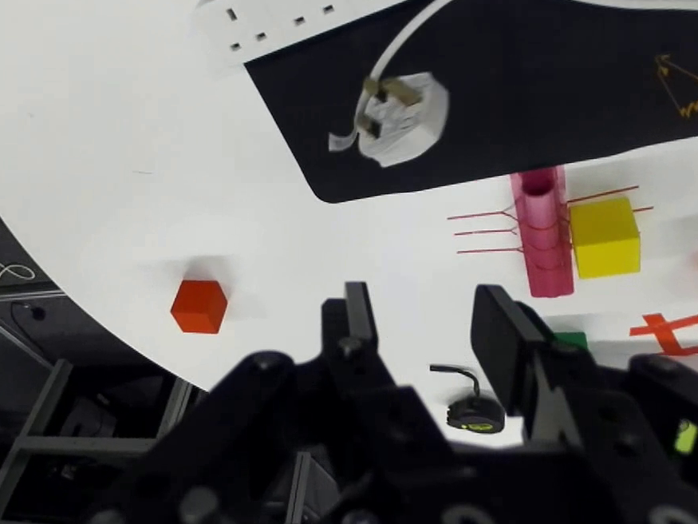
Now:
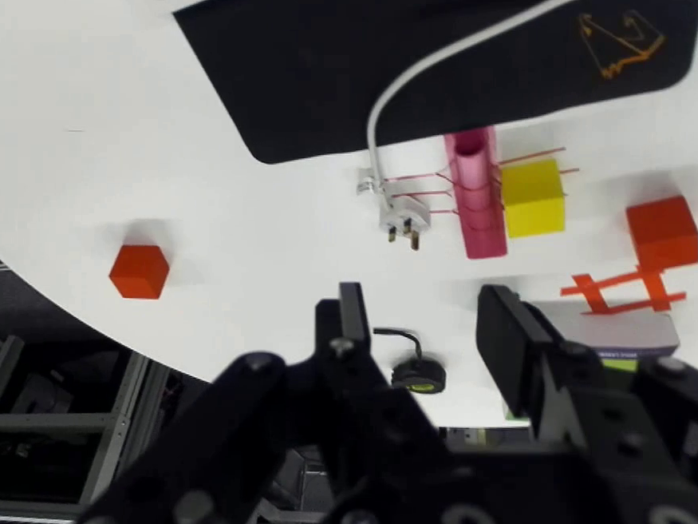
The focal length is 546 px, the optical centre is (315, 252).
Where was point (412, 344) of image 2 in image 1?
[470, 382]
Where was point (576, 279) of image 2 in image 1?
[646, 318]
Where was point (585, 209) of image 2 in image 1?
[660, 248]
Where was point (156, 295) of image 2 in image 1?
[215, 329]
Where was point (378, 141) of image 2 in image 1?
[444, 182]
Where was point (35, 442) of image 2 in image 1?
[80, 464]
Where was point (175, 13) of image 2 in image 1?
[247, 64]
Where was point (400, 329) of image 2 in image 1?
[458, 367]
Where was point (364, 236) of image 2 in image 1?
[426, 274]
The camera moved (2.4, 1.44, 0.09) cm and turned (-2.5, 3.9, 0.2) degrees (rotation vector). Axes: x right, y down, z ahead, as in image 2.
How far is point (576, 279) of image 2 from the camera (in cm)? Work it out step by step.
In image 1: (646, 318)
Lens distortion: small
Corrected for the turn = (646, 318) rotated by (2.5, -3.9, -0.2) degrees = (596, 291)
Shift in x = 596 - 576 = 20 px
Pixels from centre = 596 - 315 = 281 px
Depth = (focal length * move right - pixels from centre * move ahead) / shift = (546 * 2.4 - 281 * 0.09) / 20 = (1310.4 - 25.29) / 20 = 1285.11 / 20 = 64.3 cm
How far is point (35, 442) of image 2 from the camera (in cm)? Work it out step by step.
In image 1: (80, 464)
Lens distortion: small
Corrected for the turn = (80, 464) rotated by (2.5, -3.9, -0.2) degrees = (40, 444)
Shift in x = 40 - 35 = 5 px, too small to triangulate
Estimated depth: about 239.5 cm
